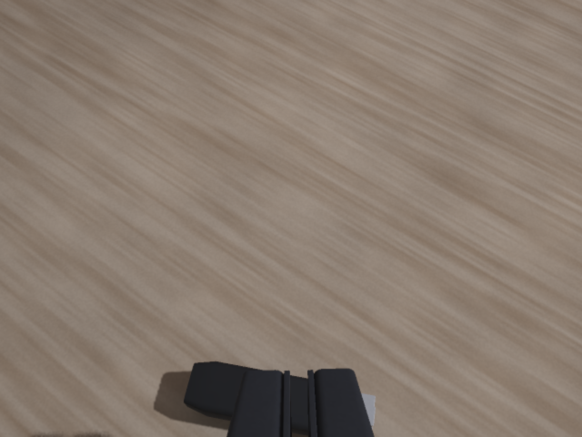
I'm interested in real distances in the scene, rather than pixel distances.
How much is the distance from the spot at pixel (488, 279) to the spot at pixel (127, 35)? ~7.1 inches.
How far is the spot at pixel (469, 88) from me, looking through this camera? ~8.4 inches.
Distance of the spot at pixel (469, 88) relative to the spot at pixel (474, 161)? ~1.5 inches.
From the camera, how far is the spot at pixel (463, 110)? ~8.2 inches.
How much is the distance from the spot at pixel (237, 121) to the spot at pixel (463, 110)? ~3.6 inches.
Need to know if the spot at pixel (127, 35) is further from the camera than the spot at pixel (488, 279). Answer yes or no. Yes.
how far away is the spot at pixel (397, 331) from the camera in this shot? ~6.4 inches.
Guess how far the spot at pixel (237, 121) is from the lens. ~8.0 inches.
